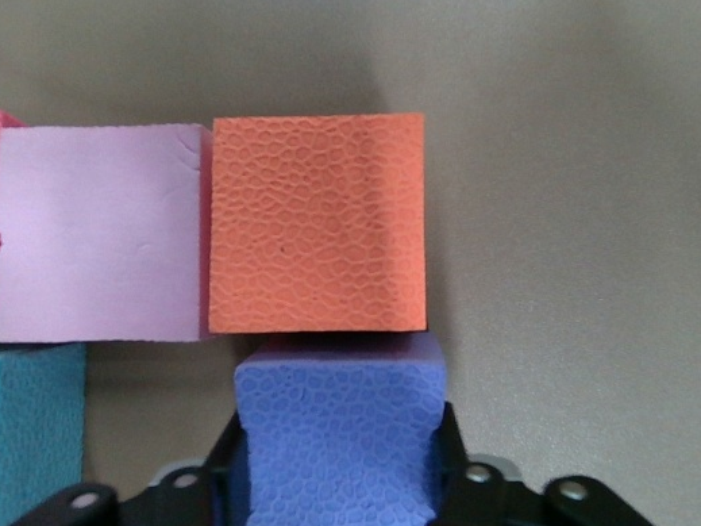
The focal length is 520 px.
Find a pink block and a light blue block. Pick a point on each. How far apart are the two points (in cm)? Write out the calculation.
Pink block: at (101, 207), depth ≈ 14.3 cm
Light blue block: at (15, 400), depth ≈ 15.2 cm
Difference in the image plane ≈ 6.4 cm
Depth difference = 15.2 - 14.3 = 0.9 cm
Total distance = sqrt(difference in the image plane^2 + depth difference^2) = sqrt(6.4^2 + 0.9^2) = 6.5 cm
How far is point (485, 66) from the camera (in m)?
0.20
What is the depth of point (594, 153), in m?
0.20
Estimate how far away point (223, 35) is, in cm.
20.9
